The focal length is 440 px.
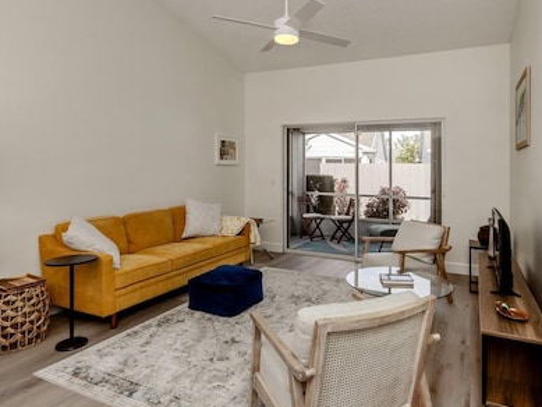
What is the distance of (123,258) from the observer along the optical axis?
4350 millimetres

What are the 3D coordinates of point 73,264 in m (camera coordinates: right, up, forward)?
(-1.56, -0.48, 3.31)

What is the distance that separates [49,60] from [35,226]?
5.17 ft

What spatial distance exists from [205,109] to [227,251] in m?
2.28

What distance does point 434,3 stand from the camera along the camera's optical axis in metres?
5.27

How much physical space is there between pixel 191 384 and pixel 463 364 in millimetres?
1923

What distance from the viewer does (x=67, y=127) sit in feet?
14.1

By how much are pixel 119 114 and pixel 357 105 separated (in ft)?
11.8

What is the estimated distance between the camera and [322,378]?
5.61ft

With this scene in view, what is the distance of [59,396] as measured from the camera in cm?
253

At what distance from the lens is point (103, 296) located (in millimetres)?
3660

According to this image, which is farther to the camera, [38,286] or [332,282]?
[332,282]

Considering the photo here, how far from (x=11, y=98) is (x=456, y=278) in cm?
550

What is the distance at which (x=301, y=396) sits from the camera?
1.70 m

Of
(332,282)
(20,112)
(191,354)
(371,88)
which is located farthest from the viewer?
(371,88)

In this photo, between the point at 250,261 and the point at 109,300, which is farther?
the point at 250,261

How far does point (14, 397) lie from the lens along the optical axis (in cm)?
248

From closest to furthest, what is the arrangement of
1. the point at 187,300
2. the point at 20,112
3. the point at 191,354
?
the point at 191,354 < the point at 20,112 < the point at 187,300

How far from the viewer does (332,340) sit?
1.69 meters

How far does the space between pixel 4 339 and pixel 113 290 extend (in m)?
0.91

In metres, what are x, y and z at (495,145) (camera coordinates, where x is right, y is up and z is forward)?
(2.88, 0.72, 6.19)

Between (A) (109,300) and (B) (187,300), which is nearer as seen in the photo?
(A) (109,300)

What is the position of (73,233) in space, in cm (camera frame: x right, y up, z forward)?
(-179, -27, 382)
